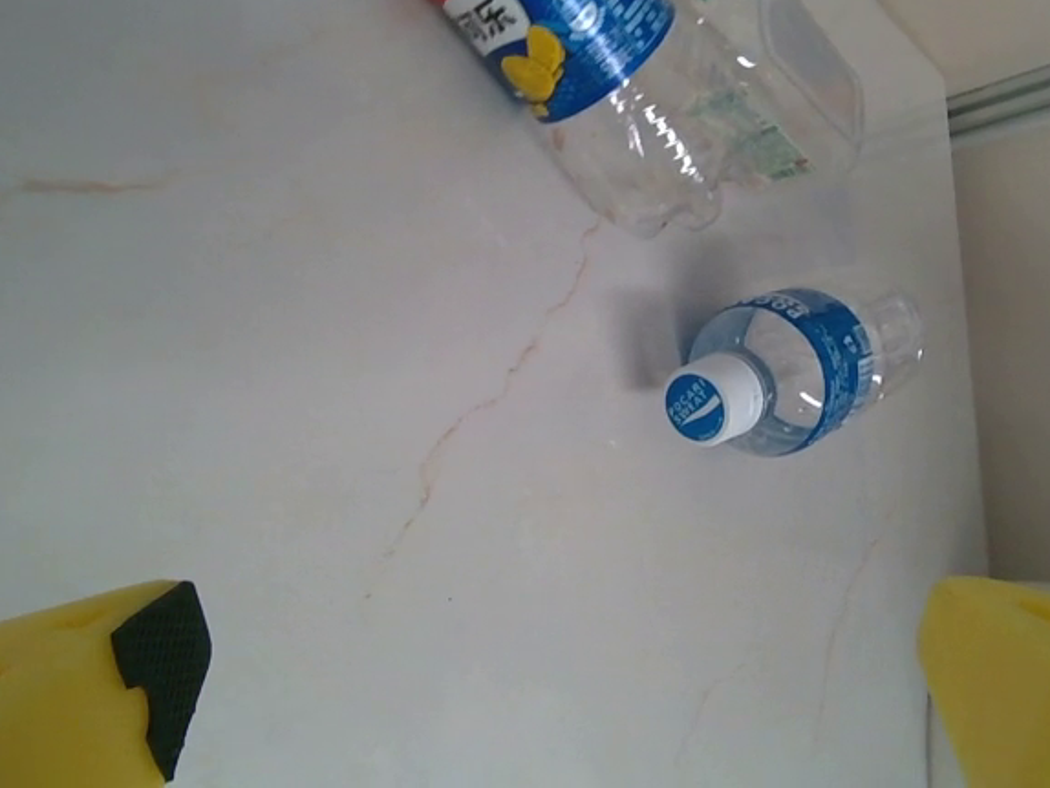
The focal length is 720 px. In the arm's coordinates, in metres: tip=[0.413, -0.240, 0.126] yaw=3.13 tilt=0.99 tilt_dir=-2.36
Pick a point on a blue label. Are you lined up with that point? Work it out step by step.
Blue label: at (547, 11)
Going straight down, the gripper lands at: (216, 560)
Error right in the image ≈ 0.059 m
Error up in the image ≈ 0.149 m
Image right, in the arm's axes = (cos(yaw), sin(yaw)) = (cos(3.13), sin(3.13)) = (-1.000, 0.012)
Image up, in the arm's axes = (-sin(yaw), cos(yaw)) = (-0.012, -1.000)
Move = error right × image right + error up × image up = 0.059 × (-1.000, 0.012) + 0.149 × (-0.012, -1.000) = (-0.061, -0.148) m
Target = tip + move = (0.413, -0.240) + (-0.061, -0.148) = (0.352, -0.388) m
Length of the move = √((-0.061)² + (-0.148)²) = 0.160 m
Lined up (within 0.02 m)? 0.160 ≥ 0.02, so no
